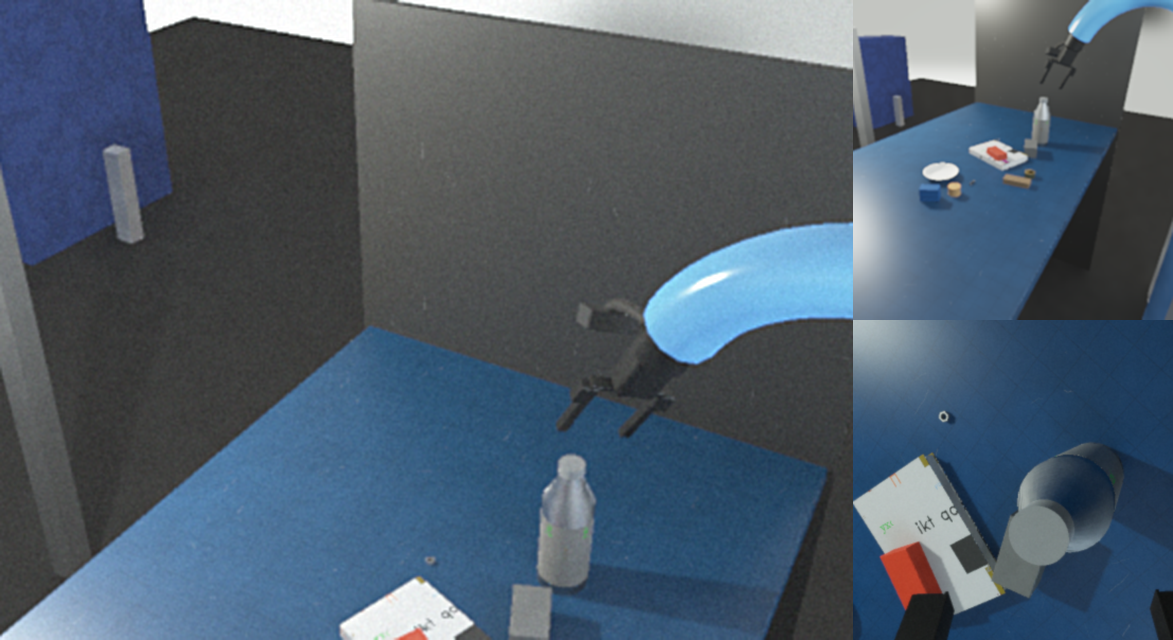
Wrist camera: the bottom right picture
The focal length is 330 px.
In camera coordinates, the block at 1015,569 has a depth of 33 cm.
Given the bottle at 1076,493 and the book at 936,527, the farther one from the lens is the book.
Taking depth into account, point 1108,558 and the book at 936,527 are 19 cm apart.
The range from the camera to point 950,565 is 38 cm.
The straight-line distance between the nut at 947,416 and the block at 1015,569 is 17 cm.
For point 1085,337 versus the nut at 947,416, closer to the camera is point 1085,337.
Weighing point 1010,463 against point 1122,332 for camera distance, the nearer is point 1122,332.
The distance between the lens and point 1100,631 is 35 cm.
